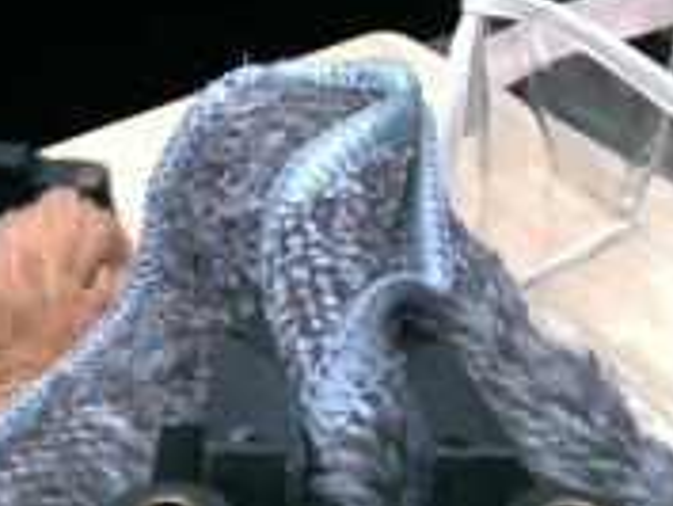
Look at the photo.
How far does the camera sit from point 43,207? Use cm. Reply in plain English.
Point 43,207 lies at roughly 17.8 cm from the camera.

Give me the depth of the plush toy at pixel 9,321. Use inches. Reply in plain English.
The estimated depth of the plush toy at pixel 9,321 from the camera is 6.4 in.

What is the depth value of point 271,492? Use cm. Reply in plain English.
Point 271,492 sits 7.2 cm from the camera.

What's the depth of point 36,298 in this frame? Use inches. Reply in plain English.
The range from the camera to point 36,298 is 6.5 in.

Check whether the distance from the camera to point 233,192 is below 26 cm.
yes

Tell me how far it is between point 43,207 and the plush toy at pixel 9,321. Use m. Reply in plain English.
The segment joining point 43,207 and the plush toy at pixel 9,321 has a length of 0.028 m.

